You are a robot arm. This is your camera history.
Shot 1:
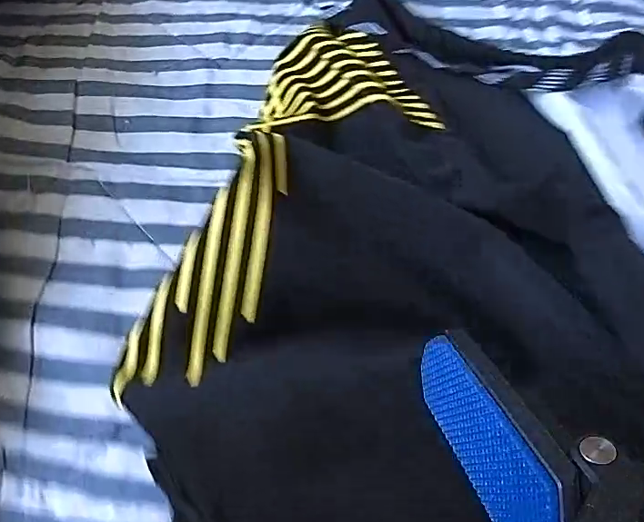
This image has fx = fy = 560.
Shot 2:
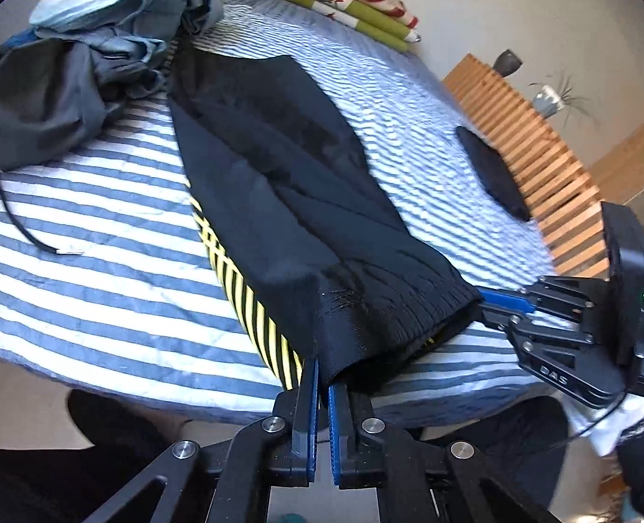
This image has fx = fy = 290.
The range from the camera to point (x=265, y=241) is 187 mm.
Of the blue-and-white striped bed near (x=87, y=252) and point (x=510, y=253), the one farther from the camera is point (x=510, y=253).
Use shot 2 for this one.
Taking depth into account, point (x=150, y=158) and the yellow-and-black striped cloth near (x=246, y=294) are 167 mm apart.
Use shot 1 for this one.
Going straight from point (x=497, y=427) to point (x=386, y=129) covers 151 mm.
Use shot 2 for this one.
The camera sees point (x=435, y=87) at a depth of 1112 mm.
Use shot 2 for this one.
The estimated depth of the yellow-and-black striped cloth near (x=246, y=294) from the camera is 172 mm.
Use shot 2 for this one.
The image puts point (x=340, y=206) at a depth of 268 mm.
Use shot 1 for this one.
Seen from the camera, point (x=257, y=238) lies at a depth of 169 mm.
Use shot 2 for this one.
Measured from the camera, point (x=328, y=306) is 150 mm away.
